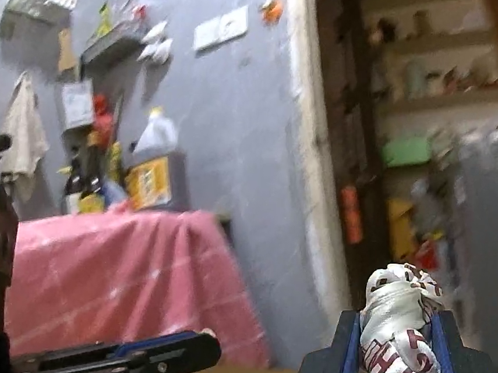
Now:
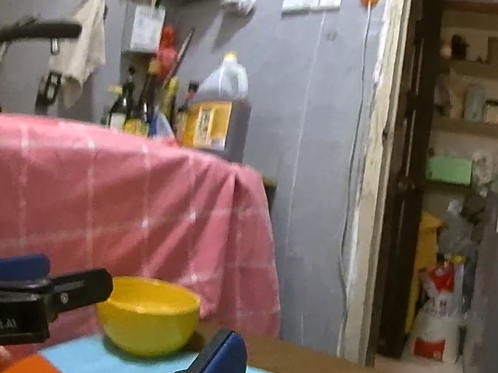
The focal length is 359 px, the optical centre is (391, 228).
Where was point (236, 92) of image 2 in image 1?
[167, 145]
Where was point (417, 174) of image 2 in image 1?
[375, 164]
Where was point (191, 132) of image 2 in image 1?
[137, 194]
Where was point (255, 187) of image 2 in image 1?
[208, 228]
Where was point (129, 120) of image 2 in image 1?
[83, 197]
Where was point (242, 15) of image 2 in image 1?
[160, 65]
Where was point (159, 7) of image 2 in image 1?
[84, 79]
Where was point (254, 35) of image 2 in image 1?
[176, 81]
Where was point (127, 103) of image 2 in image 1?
[78, 180]
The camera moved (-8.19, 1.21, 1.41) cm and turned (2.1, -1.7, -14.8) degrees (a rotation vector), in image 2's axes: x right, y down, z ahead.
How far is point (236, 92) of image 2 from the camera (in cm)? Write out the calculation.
Match in image 1: (167, 145)
Lens distortion: too large to triangulate
Estimated depth ≈ 65.5 cm
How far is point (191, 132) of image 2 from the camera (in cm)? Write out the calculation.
Match in image 1: (137, 194)
Lens distortion: too large to triangulate
Estimated depth ≈ 63.1 cm
